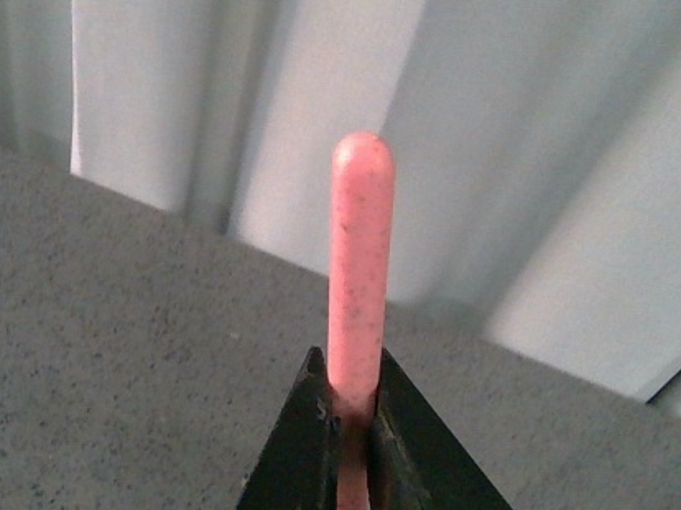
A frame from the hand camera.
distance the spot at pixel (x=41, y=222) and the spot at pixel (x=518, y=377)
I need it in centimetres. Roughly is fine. 32 centimetres
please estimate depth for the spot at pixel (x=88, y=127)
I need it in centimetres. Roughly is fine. 41 centimetres
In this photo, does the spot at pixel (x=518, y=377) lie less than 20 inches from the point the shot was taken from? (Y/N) Y
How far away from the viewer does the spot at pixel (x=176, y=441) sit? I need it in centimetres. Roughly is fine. 34 centimetres
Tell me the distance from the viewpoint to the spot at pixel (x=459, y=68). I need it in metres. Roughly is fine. 0.32 metres
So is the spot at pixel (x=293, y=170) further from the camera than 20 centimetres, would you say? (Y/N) Y
